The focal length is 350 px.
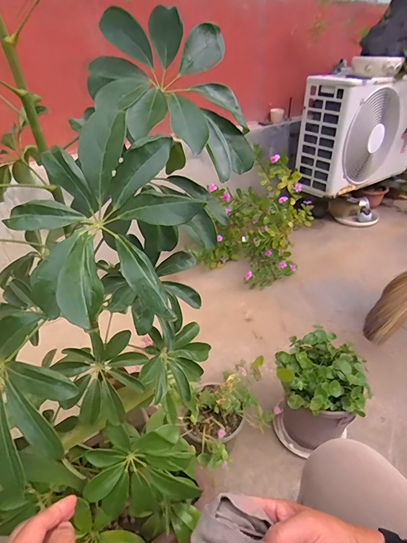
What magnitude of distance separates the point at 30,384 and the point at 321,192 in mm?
1656

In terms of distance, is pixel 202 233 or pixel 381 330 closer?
pixel 202 233

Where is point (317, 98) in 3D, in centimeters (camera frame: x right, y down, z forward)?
(51.1, -77.2, 156.6)

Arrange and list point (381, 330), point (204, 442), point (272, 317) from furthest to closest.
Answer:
point (272, 317) > point (381, 330) > point (204, 442)

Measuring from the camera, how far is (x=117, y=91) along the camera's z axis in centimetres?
29.9

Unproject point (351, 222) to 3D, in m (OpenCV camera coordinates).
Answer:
(0.814, -0.268, 1.906)

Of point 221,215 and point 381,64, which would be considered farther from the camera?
point 381,64

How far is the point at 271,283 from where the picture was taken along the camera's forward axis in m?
1.488

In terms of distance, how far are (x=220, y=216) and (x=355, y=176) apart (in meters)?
1.560

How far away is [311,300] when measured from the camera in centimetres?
141.0

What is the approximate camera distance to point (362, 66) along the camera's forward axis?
1522 millimetres

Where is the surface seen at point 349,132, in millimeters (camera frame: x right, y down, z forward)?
(641, -608, 1533)

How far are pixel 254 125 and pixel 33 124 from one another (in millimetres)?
1576

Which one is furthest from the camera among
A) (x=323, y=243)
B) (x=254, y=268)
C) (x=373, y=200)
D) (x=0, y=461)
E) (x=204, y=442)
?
(x=373, y=200)

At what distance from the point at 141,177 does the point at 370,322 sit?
104.1 cm

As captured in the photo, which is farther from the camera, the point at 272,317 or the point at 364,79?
the point at 364,79

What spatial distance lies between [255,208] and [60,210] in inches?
51.27

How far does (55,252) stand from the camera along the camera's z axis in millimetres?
274

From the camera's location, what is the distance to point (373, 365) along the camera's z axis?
107.0 centimetres

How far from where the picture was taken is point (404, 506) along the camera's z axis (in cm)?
42.3

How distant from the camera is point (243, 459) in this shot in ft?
2.912

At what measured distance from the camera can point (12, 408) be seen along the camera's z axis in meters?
0.306

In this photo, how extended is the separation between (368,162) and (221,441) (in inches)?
60.31
